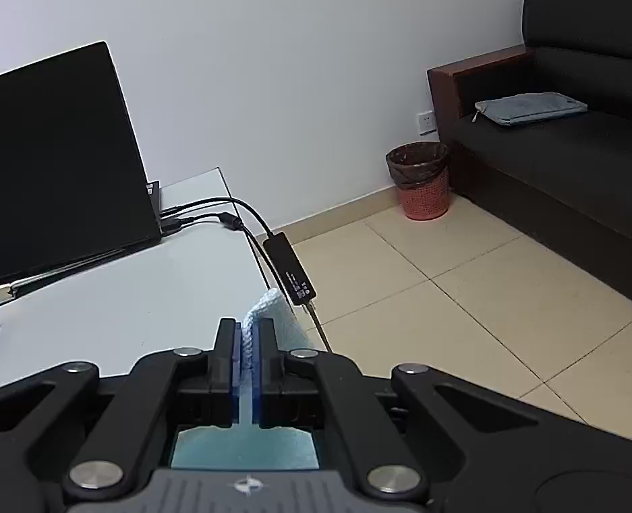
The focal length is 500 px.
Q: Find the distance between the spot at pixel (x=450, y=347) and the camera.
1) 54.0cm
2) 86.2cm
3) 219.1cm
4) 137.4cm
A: 4) 137.4cm
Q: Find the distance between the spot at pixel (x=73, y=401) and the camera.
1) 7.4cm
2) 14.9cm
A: 1) 7.4cm
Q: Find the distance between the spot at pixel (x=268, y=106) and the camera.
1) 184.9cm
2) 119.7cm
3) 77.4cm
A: 1) 184.9cm
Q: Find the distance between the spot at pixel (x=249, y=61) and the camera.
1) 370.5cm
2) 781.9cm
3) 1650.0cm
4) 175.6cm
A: 4) 175.6cm
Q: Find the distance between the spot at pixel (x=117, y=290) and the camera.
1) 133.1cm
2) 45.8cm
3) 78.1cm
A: 2) 45.8cm
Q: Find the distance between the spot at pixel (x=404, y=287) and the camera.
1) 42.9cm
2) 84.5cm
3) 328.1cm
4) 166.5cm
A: 4) 166.5cm
